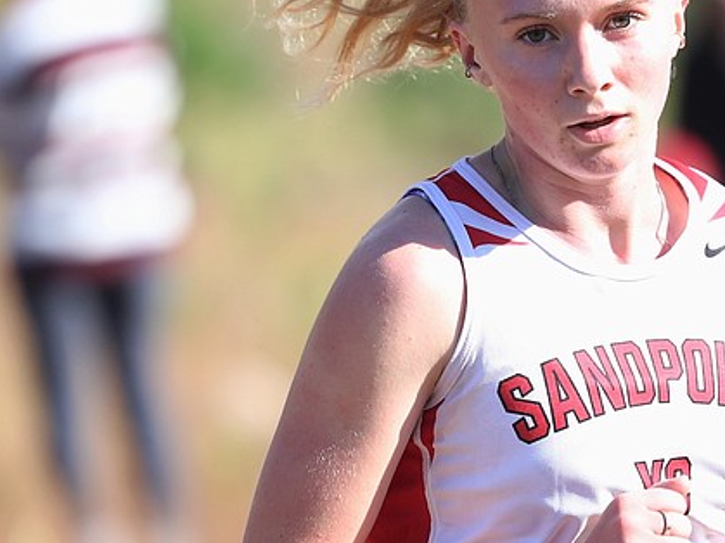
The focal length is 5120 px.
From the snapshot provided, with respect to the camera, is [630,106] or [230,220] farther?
[230,220]

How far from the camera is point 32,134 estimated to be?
13.7m

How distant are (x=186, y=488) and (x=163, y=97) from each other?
2.22 metres

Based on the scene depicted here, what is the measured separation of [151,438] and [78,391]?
1.24 ft

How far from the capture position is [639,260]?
535cm

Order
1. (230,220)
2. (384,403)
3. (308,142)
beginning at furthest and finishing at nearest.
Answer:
(308,142) → (230,220) → (384,403)

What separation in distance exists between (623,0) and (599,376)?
0.38 m

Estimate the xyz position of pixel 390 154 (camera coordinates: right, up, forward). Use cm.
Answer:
(19, 79, 3458)

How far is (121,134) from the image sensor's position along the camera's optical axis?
13.8m

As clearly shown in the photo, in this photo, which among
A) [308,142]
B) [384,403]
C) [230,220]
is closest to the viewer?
[384,403]

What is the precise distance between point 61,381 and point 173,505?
0.69m

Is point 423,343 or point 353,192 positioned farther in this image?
point 353,192

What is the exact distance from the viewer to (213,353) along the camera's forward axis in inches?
799

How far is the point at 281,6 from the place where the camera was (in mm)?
5962

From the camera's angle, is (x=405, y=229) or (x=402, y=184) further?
(x=402, y=184)

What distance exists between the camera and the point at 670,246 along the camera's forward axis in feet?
17.7

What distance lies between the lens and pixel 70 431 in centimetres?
1425

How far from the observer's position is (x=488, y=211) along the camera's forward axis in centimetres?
525

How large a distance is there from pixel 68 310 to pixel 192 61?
23.8m

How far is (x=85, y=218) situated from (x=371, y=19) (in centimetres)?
805

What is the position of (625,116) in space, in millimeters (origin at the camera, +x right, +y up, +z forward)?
(266, 157, 5178)

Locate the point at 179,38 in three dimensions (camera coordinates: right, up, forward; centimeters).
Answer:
(-135, 171, 3783)

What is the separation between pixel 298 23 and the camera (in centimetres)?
595
